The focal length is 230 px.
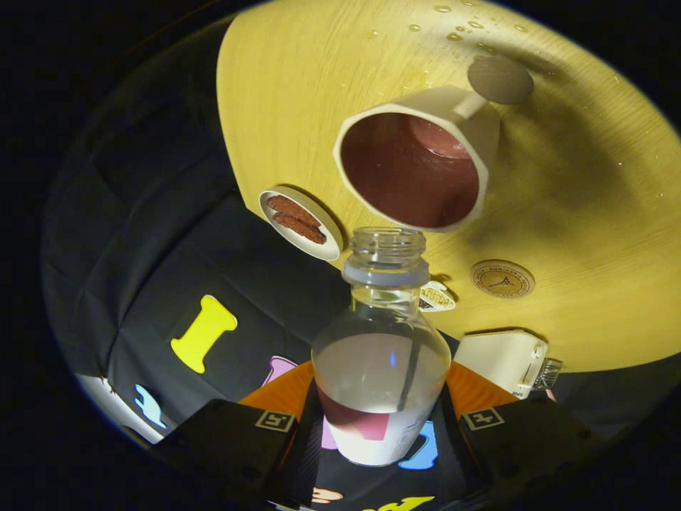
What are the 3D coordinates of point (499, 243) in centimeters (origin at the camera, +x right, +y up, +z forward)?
(19.1, 1.9, 23.4)

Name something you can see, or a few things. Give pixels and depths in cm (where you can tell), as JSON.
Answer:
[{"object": "cream cup", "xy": [414, 163]}, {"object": "round wooden coaster", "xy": [502, 278], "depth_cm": 27.1}, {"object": "small heart-shaped tag", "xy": [435, 297], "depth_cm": 41.1}, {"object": "yellow wooden table", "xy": [595, 213]}, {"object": "small white dish", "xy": [299, 223], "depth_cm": 48.2}]

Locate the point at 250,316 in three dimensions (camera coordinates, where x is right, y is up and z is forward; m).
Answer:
(-0.294, -0.218, 0.684)

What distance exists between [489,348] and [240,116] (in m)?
0.70

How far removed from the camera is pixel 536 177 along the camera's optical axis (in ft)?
0.46

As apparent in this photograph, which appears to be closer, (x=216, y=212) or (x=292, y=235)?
(x=292, y=235)

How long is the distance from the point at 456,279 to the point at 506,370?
22.0 centimetres

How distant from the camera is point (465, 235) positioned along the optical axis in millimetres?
264

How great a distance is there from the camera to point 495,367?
0.31 m

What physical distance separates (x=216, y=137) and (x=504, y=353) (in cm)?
108.5

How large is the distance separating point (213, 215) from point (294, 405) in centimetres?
95.7

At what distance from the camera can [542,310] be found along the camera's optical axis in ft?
0.89

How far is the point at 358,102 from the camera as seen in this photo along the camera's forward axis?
0.625 feet

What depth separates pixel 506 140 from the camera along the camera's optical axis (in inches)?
5.23

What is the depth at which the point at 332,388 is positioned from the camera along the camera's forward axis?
8.5 centimetres

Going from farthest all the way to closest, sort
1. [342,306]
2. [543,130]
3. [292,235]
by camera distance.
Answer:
[342,306], [292,235], [543,130]

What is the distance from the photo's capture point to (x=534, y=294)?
0.26m

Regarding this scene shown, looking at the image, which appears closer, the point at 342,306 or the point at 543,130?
the point at 543,130
